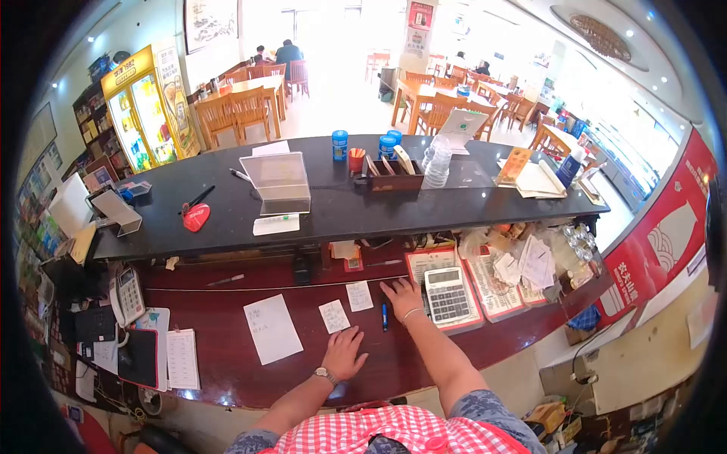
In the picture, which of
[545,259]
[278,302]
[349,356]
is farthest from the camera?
[545,259]

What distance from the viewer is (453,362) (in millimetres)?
371

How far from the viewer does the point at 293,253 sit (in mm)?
702

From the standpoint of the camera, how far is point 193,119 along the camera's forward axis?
1957 mm

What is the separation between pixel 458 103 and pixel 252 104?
7.596 feet

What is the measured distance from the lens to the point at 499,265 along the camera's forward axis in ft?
2.393

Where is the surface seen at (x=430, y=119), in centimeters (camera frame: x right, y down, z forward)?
(74.0, -139.6, 253.4)

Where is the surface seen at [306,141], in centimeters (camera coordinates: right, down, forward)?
(-22.7, -33.4, 77.2)

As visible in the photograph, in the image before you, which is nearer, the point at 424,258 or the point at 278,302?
the point at 278,302

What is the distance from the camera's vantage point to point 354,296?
66.8cm

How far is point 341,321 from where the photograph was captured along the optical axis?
2.016ft

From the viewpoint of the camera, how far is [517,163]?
0.644 m

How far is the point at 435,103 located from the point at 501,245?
6.634ft

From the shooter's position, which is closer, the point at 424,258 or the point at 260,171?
the point at 260,171

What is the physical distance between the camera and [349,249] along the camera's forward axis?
2.534 feet

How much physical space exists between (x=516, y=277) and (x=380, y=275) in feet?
1.543

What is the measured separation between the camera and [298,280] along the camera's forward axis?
675 mm

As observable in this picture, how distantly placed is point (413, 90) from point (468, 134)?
7.194 feet

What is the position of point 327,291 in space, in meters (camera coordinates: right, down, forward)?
(-0.124, 0.172, 0.669)

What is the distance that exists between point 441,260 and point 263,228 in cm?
56.9

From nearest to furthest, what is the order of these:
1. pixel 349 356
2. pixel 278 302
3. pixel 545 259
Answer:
pixel 349 356
pixel 278 302
pixel 545 259

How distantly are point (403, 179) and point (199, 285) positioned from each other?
0.754m

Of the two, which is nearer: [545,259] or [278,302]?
[278,302]
